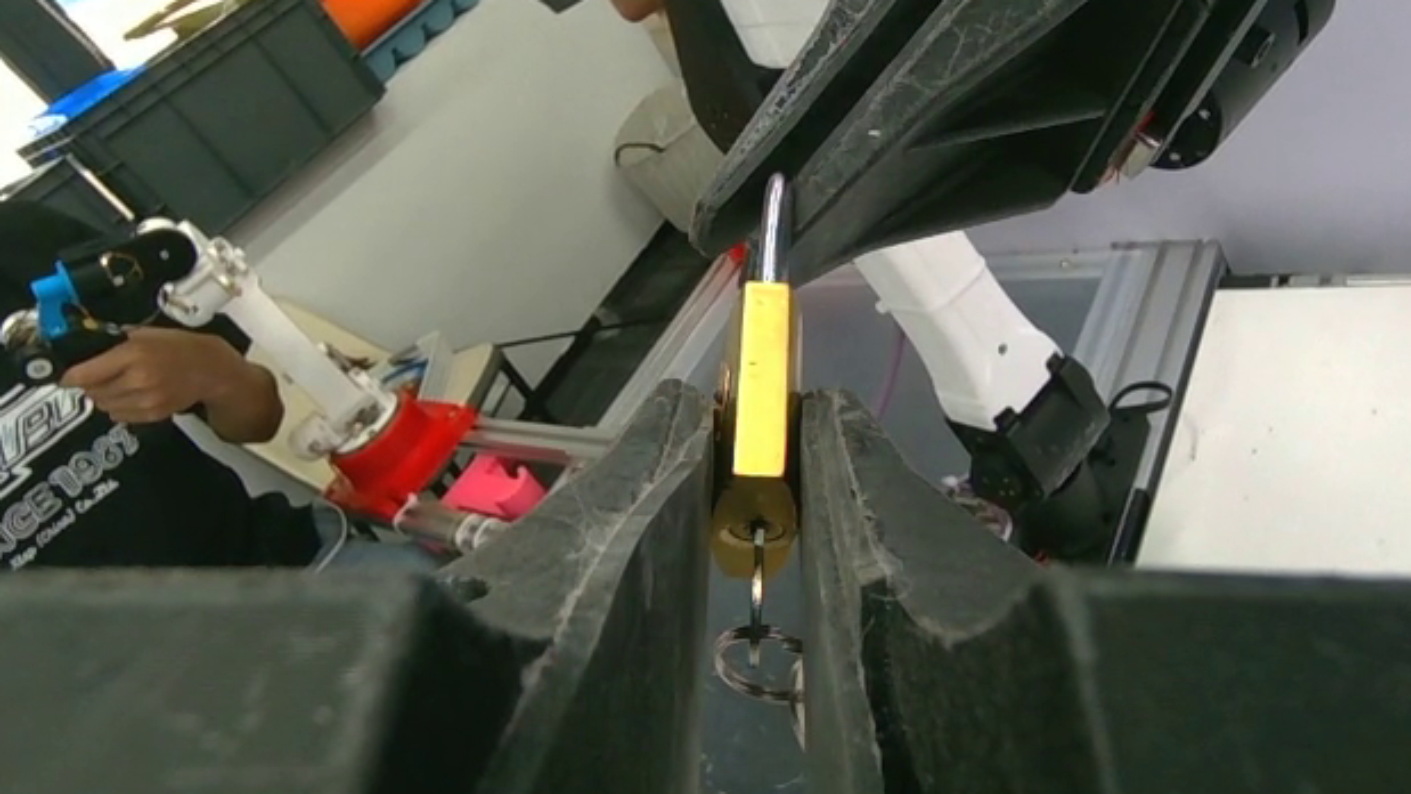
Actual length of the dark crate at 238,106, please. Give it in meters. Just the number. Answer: 0.57
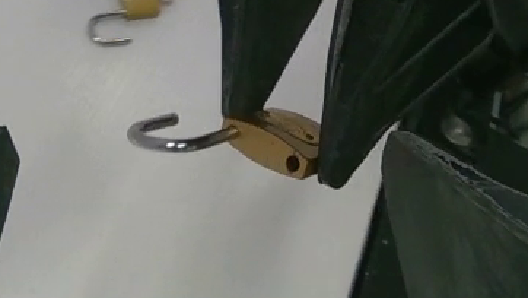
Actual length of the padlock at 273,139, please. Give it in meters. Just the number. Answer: 0.03
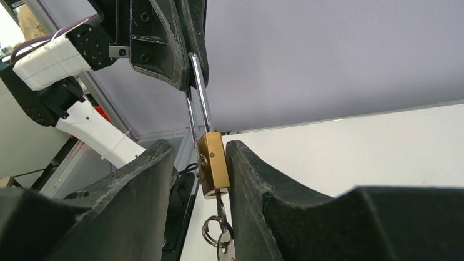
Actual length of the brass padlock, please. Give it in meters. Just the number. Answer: 0.03
